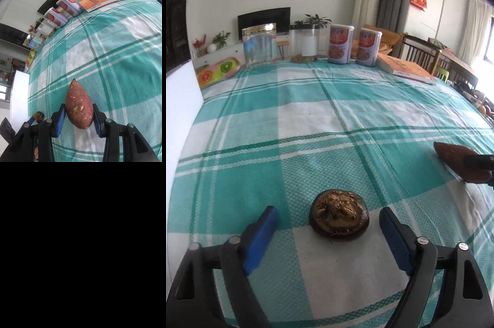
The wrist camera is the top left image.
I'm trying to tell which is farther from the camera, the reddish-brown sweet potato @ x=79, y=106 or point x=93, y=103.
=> Comparing point x=93, y=103 and the reddish-brown sweet potato @ x=79, y=106, the more distant object is point x=93, y=103.
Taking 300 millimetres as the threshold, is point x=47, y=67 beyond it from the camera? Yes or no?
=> no
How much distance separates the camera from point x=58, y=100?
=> From the lens, point x=58, y=100 is about 162 millimetres away.
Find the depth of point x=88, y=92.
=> Relative to the camera, point x=88, y=92 sits at a depth of 124 millimetres.
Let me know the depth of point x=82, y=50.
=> Relative to the camera, point x=82, y=50 sits at a depth of 159 millimetres.
